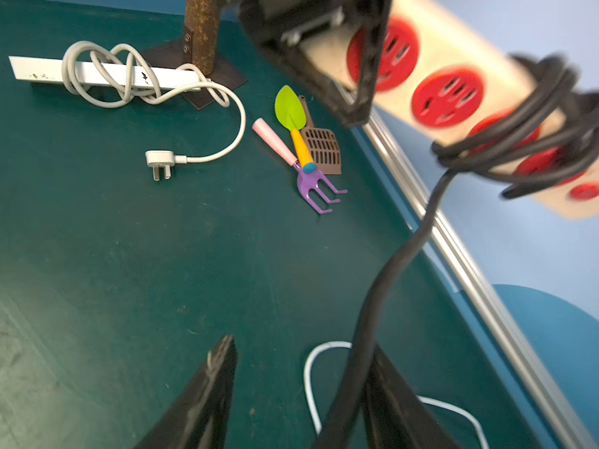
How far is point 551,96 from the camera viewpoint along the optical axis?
0.423ft

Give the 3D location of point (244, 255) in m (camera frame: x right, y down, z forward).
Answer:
(-0.083, 0.042, 0.378)

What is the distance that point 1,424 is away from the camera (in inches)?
8.75

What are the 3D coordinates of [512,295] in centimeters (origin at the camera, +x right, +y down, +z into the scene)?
(37.8, 11.7, 46.6)

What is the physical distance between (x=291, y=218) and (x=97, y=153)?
299 mm

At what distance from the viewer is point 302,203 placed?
0.464 m

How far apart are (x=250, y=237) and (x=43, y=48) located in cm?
41.7

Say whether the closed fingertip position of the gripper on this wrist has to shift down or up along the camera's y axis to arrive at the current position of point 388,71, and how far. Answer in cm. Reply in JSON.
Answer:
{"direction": "up", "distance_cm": 12.0}

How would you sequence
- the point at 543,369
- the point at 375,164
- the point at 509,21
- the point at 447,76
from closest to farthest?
the point at 447,76, the point at 509,21, the point at 543,369, the point at 375,164

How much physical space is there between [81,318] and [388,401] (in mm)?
332

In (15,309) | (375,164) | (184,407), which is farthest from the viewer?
(375,164)

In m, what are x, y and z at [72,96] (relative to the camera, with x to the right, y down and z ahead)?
(-0.336, -0.176, 0.353)

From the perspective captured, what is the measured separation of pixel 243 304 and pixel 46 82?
41.2 centimetres

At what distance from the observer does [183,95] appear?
437 mm

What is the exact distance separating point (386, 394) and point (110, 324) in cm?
31.9

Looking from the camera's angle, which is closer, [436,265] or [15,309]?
[15,309]

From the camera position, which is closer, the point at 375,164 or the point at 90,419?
the point at 90,419

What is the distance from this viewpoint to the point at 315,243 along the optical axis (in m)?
0.442

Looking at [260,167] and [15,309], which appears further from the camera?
[260,167]

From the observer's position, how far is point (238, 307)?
34.6 centimetres

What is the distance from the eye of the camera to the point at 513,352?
0.438 meters

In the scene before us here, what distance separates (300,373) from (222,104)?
43.9 cm

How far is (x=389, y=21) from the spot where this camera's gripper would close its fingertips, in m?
0.139

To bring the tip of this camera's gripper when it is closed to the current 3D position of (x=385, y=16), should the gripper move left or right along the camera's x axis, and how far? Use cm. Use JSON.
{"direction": "right", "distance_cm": 3.8}

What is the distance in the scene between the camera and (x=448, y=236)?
471mm

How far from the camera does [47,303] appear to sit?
0.263m

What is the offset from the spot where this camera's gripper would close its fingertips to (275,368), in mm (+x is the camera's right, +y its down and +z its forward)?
(-30, 129, 240)
